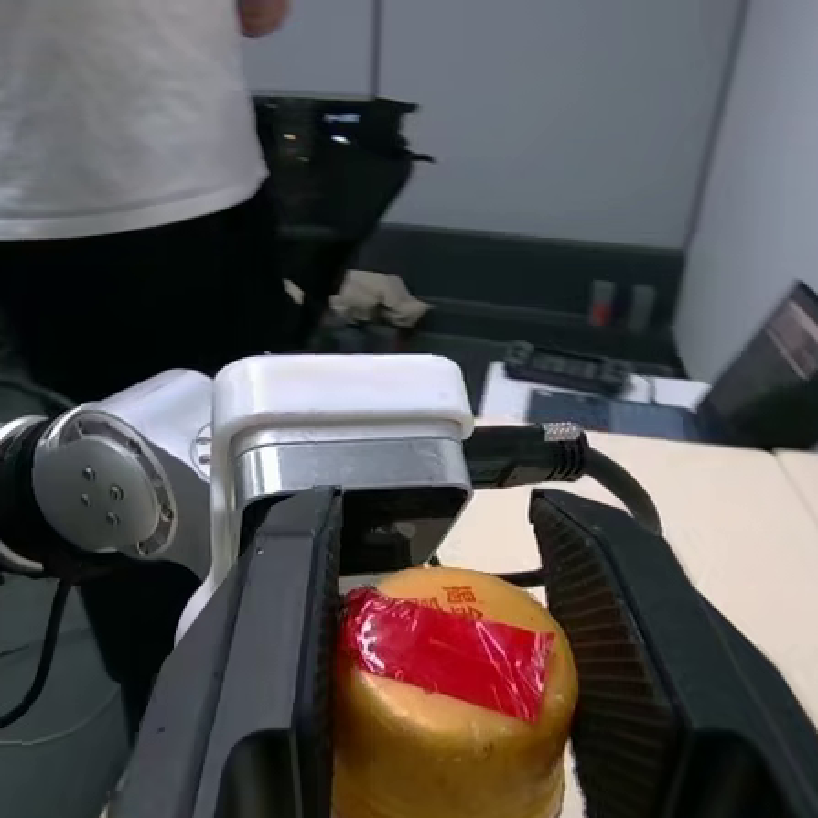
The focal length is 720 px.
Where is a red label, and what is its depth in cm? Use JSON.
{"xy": [456, 654], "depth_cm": 7.7}
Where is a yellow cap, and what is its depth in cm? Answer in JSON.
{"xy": [449, 782], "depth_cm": 7.8}
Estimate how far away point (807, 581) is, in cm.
48.4
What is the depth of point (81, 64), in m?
0.658
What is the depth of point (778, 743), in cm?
5.9
